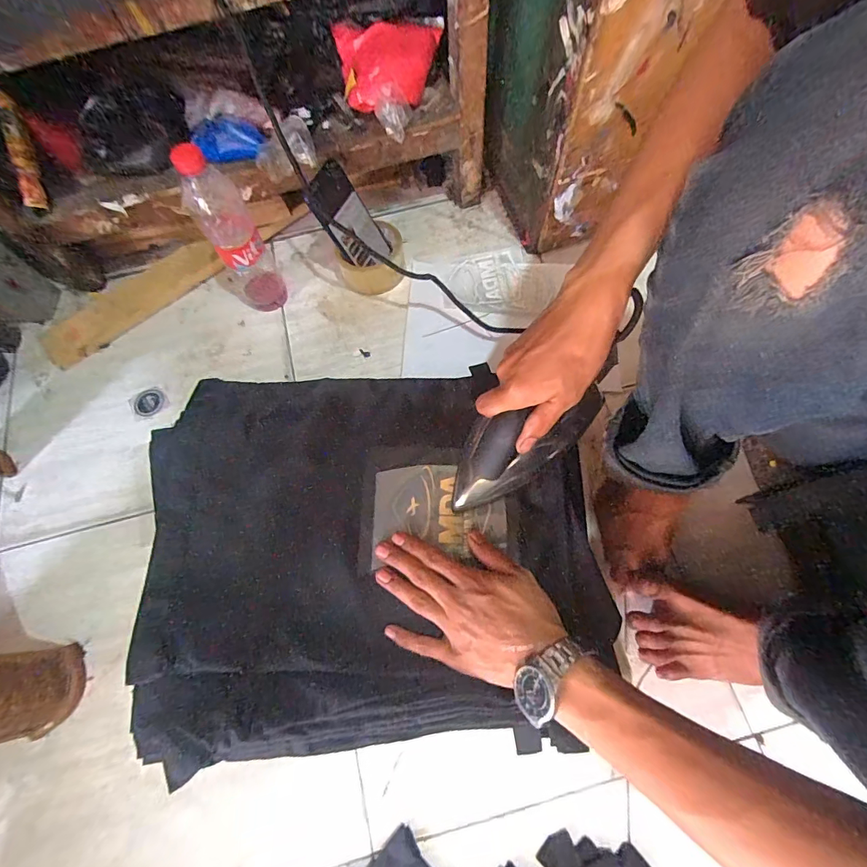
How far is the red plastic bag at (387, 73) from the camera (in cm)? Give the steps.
Edge pixels: (331, 31), (443, 31)
Real size: about 14.0 cm
Size in pixels = 443 - 331 = 112 px
Focal length: about 440 px
Depth = focal length * real size / size in pixels = 440 * 14.0 / 112 = 55.0 cm
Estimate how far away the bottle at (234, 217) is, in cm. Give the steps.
Edge pixels: (179, 143), (275, 309)
Real size: about 24.8 cm
Size in pixels = sqrt((275 - 179)^2 + (309 - 143)^2) = 192 px
Depth = focal length * real size / size in pixels = 440 * 24.8 / 192 = 56.8 cm
